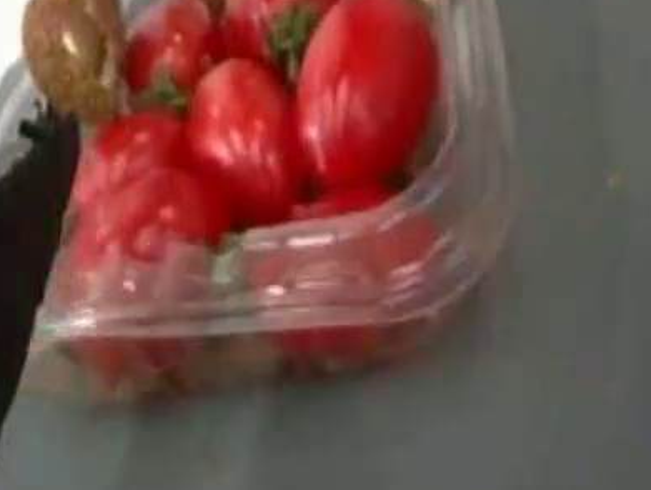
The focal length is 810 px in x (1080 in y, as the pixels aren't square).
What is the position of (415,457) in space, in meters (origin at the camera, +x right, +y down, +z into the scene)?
(0.014, 0.025, 0.132)

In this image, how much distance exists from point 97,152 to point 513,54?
9.3 cm

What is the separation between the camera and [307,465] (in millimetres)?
139

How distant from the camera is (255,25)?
0.179 m

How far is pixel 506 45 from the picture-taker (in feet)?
0.606

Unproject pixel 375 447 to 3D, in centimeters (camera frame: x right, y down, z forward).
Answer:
(0.8, 2.5, 13.6)

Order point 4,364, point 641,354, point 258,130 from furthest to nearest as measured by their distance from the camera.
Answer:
point 258,130, point 641,354, point 4,364

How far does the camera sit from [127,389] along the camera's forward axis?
163 millimetres

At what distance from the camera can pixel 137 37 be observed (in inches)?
7.37

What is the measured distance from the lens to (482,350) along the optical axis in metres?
0.139

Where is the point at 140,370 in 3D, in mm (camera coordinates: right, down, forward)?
(-36, 18, 160)

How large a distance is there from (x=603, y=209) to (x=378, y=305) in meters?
0.044

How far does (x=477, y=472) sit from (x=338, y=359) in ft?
0.104

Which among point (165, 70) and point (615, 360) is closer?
point (615, 360)

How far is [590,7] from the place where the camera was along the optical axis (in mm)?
182

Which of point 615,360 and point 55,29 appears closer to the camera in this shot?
point 615,360

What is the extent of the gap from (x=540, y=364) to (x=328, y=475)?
37mm

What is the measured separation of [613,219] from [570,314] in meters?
0.018

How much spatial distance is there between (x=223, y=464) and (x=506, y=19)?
10.3 cm

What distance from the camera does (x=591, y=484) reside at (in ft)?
0.390

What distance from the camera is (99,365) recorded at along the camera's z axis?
6.42 inches

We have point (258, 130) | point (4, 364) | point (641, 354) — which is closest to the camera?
point (4, 364)
